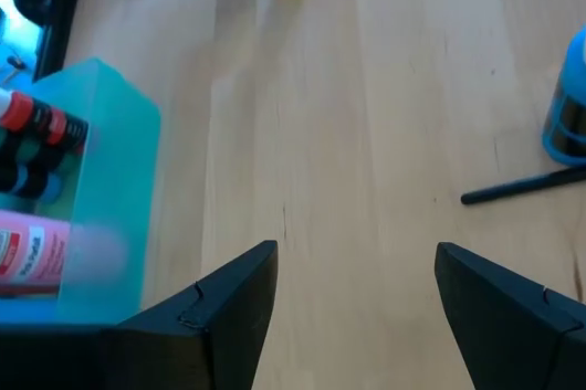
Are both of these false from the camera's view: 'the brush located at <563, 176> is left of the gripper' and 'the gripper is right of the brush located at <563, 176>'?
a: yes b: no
a: yes
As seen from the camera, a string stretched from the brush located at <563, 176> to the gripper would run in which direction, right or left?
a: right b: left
b: left
